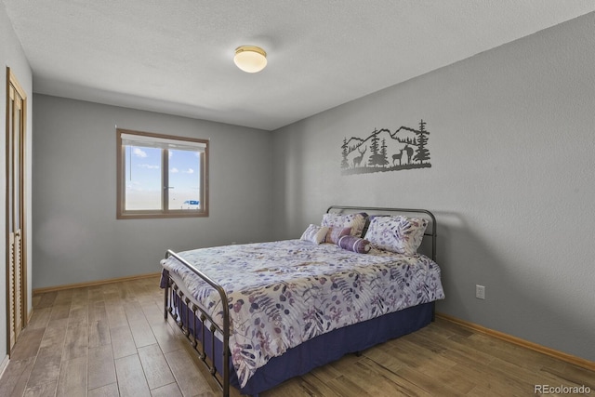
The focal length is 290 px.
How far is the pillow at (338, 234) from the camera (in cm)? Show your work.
Edges: (325, 234), (350, 234)
Actual size ≈ 28.3 cm
Apparent size = 350 − 325 = 25 px
Depth = focal length × actual size / apparent size = 290 × 28.3 / 25 = 328.3 cm
